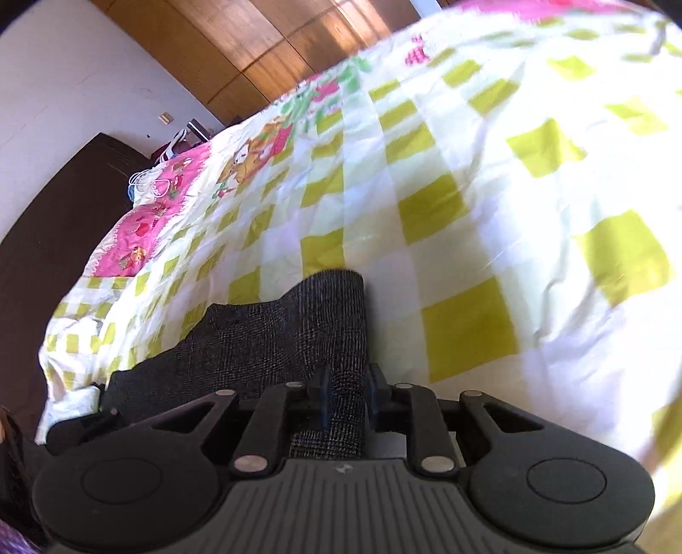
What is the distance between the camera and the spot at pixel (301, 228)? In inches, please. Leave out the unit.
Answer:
13
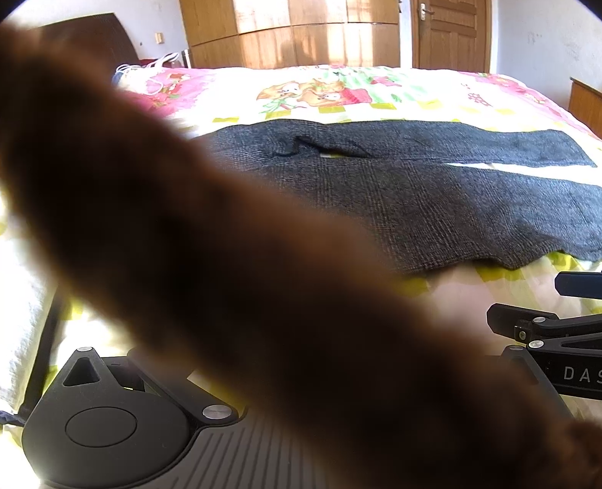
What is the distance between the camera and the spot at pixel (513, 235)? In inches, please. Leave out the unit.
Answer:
9
